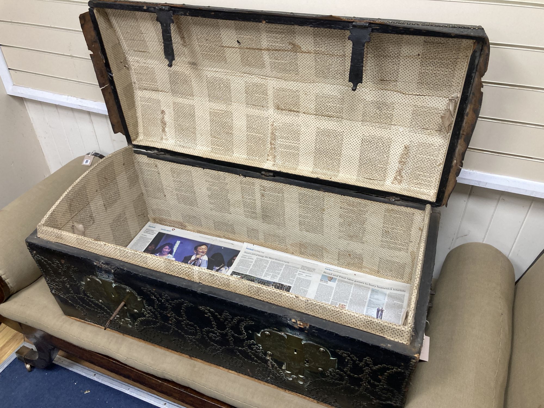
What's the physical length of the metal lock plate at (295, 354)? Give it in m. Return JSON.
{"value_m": 0.21}

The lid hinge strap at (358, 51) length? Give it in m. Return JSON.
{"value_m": 0.17}

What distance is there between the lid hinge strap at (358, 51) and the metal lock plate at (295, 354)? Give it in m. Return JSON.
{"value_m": 0.76}

